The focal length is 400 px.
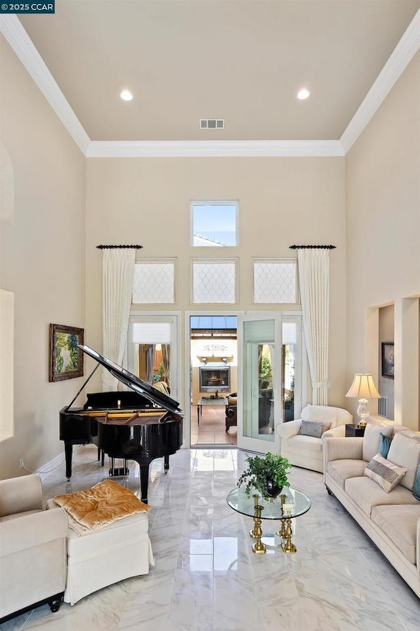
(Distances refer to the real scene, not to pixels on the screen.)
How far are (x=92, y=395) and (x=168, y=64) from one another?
15.2 feet

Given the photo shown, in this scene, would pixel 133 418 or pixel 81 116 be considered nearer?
pixel 133 418

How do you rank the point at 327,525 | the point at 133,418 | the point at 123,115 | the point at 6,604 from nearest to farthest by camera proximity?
1. the point at 6,604
2. the point at 327,525
3. the point at 133,418
4. the point at 123,115

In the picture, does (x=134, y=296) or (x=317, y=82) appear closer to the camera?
(x=317, y=82)

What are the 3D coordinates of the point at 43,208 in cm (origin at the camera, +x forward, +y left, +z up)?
(542, 226, 145)

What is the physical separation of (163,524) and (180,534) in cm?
30

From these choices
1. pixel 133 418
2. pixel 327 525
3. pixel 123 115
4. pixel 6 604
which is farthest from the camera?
pixel 123 115

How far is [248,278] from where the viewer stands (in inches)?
285

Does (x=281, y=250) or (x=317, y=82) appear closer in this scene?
(x=317, y=82)

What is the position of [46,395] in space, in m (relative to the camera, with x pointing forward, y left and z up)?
(5.52, 2.27, -1.10)

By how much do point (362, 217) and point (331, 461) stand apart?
3.79 metres

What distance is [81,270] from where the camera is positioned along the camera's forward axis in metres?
7.03

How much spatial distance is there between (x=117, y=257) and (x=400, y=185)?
465 centimetres

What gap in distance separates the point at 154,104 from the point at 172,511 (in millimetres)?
5558

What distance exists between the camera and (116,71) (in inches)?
207

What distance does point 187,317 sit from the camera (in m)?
7.19

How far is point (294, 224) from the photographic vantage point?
7.22m

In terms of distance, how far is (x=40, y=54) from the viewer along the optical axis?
4.93 m

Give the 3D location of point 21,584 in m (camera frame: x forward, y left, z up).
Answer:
(2.62, 1.24, -1.76)

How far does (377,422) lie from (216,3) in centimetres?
542

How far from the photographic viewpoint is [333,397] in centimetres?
704

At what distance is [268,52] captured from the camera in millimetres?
4883

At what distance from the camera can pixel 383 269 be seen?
218 inches
